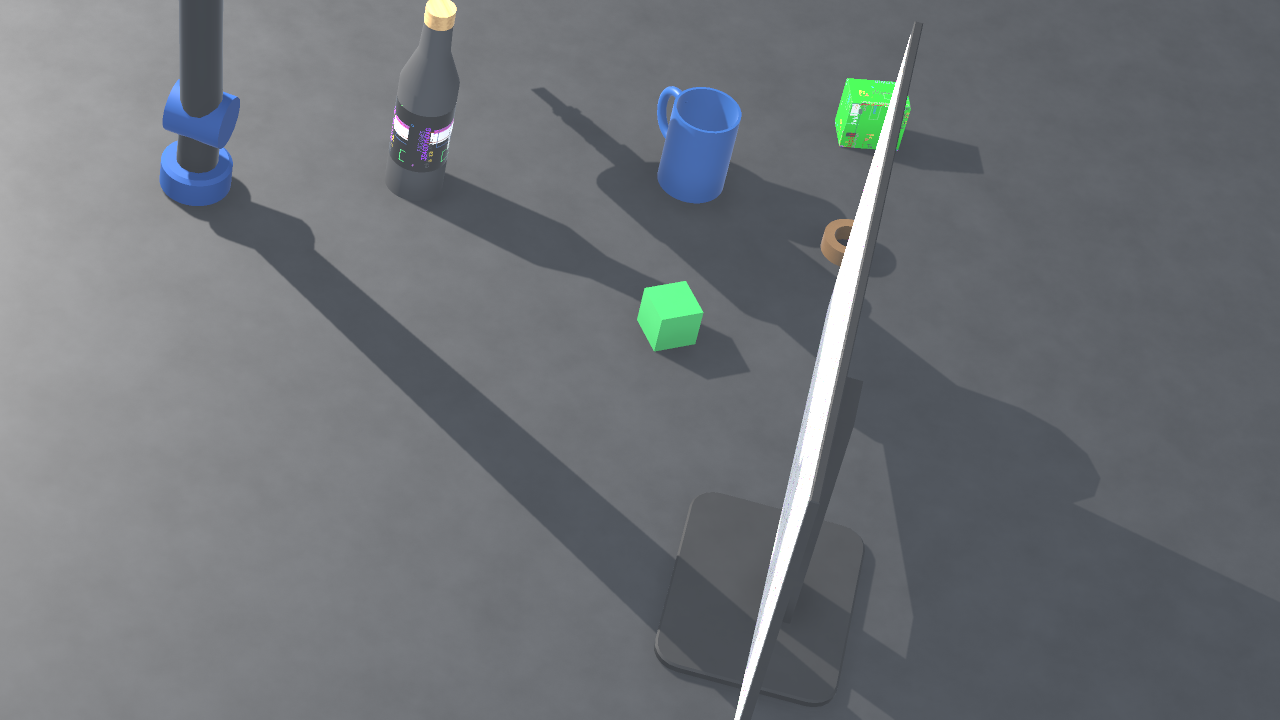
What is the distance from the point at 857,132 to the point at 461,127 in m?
0.424

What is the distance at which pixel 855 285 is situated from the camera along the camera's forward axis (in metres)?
2.487

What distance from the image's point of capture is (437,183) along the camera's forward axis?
3.129 m

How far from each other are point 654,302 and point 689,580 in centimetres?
32.5

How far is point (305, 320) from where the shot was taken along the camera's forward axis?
117.68 inches

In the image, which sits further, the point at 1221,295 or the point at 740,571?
the point at 1221,295

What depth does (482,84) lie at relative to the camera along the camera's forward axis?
327.3 cm

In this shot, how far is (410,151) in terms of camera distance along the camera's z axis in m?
3.085

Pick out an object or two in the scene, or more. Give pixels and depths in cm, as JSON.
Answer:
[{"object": "monitor", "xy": [747, 529], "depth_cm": 288.5}, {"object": "box", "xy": [865, 113], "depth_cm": 326.8}]

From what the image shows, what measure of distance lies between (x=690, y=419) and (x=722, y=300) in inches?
6.81

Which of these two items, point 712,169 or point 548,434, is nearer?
point 548,434

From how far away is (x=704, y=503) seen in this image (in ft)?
9.508

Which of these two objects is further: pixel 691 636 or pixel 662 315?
pixel 662 315

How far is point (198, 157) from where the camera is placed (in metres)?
3.040

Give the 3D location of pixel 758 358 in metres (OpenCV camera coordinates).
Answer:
(0.118, -0.001, 3.058)

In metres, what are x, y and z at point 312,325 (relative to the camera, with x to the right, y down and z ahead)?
(-0.318, -0.033, 2.986)

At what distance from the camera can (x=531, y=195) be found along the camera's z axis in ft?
10.388

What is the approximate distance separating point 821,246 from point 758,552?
44.0 centimetres
